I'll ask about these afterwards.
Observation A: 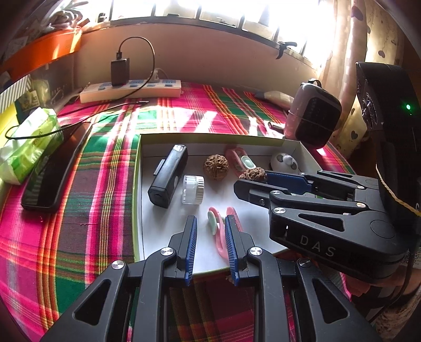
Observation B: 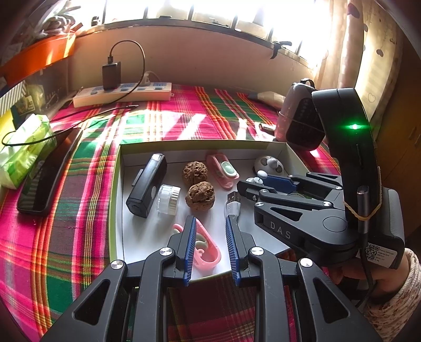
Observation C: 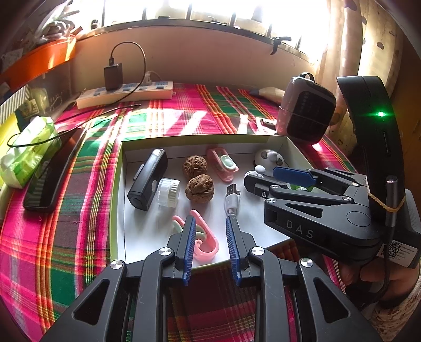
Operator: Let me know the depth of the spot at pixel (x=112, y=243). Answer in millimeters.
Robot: 98
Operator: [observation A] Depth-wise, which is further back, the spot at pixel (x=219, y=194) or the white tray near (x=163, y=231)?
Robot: spot at pixel (x=219, y=194)
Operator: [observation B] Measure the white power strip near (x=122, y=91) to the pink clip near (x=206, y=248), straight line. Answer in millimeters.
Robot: 356
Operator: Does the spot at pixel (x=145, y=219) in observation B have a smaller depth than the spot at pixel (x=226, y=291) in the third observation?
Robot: No.
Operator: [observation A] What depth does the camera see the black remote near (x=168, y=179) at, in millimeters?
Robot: 139
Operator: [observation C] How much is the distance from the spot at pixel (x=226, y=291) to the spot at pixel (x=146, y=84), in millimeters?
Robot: 424
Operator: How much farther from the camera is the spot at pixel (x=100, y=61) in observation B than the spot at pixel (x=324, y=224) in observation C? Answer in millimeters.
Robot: 243
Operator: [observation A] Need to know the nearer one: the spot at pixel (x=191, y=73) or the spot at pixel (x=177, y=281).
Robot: spot at pixel (x=177, y=281)
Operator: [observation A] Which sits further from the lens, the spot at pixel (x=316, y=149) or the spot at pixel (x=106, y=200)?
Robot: spot at pixel (x=316, y=149)
